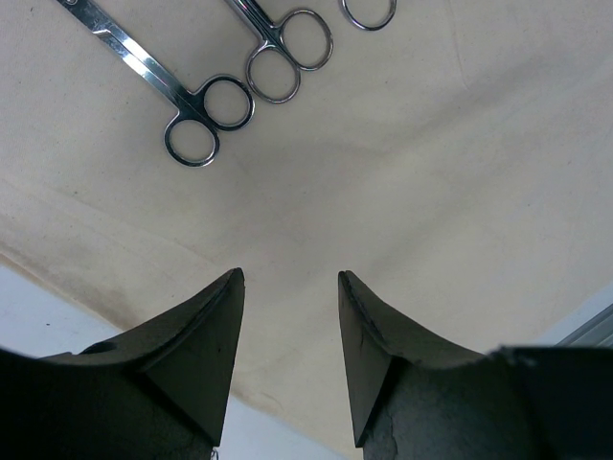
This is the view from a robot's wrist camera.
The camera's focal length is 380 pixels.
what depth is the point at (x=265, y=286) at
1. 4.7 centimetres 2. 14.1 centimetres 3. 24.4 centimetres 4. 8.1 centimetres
3.
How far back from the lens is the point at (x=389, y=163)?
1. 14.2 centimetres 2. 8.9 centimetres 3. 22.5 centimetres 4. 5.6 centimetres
3.
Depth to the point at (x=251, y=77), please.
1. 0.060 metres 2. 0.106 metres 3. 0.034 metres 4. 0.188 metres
4.
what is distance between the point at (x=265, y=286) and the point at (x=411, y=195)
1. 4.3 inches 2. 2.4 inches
1.
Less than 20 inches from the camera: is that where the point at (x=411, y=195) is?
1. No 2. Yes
2.
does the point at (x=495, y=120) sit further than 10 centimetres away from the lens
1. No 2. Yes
2.
